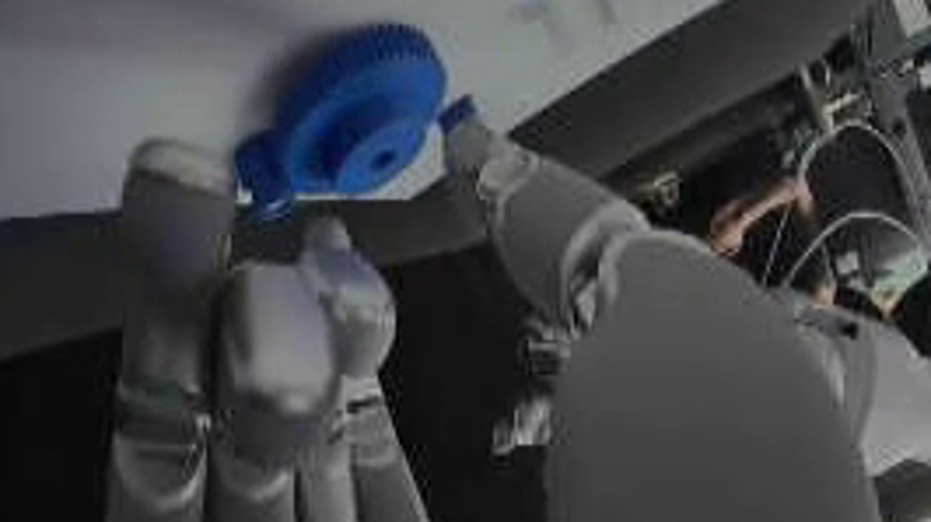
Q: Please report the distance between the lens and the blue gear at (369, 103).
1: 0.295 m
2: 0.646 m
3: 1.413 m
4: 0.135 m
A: 4
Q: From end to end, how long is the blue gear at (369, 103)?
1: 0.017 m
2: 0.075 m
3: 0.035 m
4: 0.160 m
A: 2
